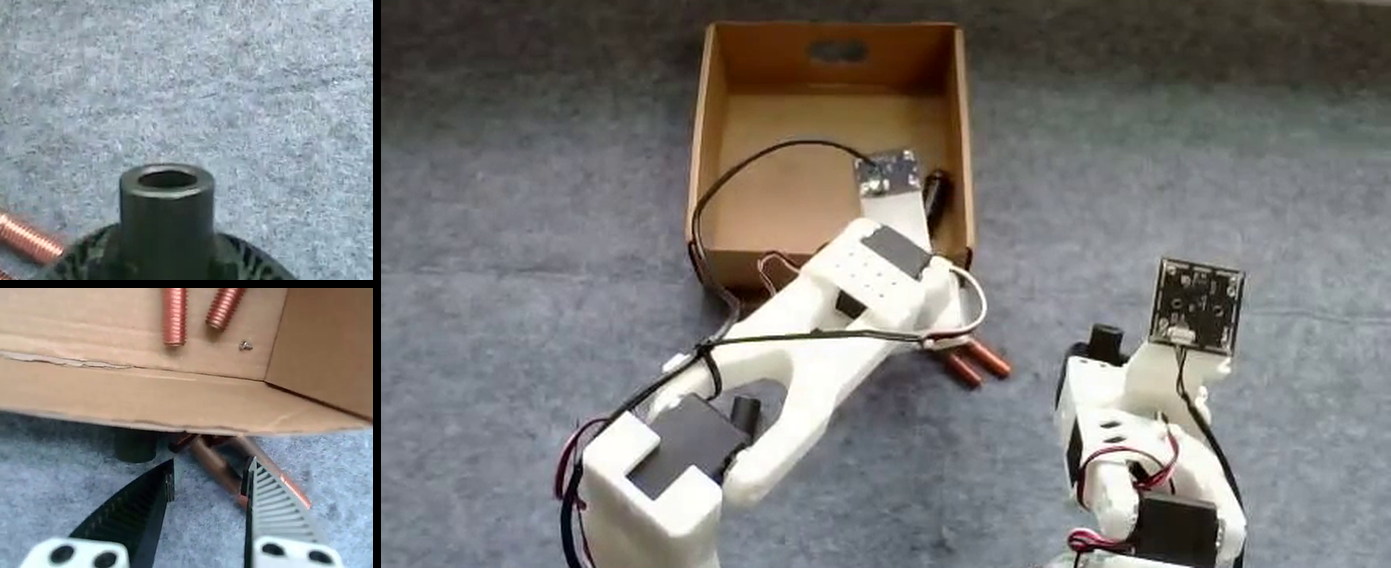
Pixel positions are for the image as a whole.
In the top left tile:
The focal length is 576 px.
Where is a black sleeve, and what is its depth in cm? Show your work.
Location: (167, 211)
Opposite edges: (123, 260), (209, 262)
Size in the image = sqrt((209 - 123)^2 + (262 - 260)^2) = 86 px
Real size: about 1.7 cm
Distance = focal length * real size / size in the image = 576 * 1.7 / 86 = 11.4 cm
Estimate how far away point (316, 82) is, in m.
0.23
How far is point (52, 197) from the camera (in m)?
0.21
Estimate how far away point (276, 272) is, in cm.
10.8
